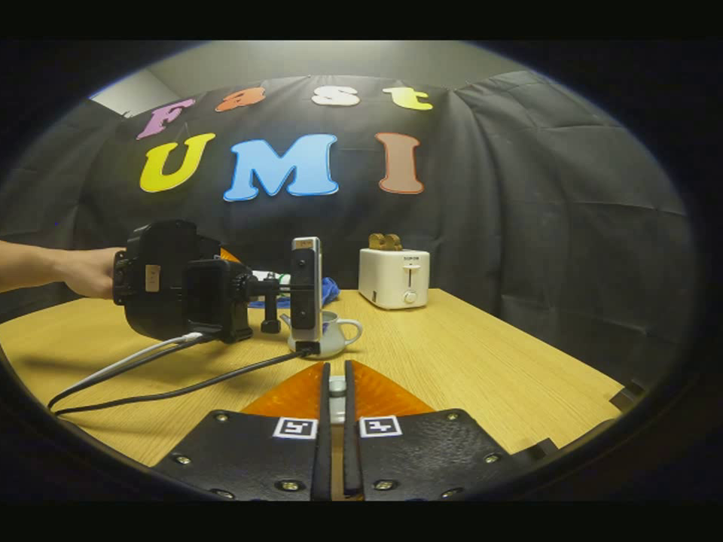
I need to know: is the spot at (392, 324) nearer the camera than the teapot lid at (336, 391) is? nope
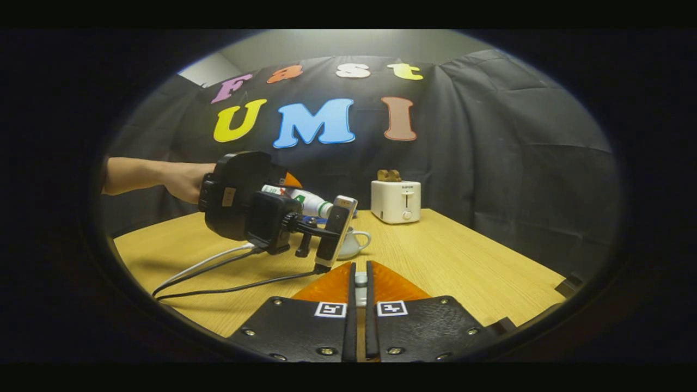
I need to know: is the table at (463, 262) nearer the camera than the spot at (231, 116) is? yep
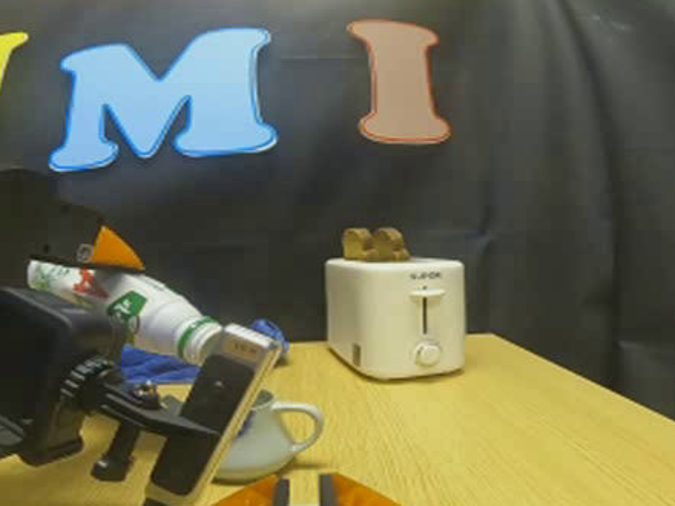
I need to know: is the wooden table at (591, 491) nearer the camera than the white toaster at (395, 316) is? yep
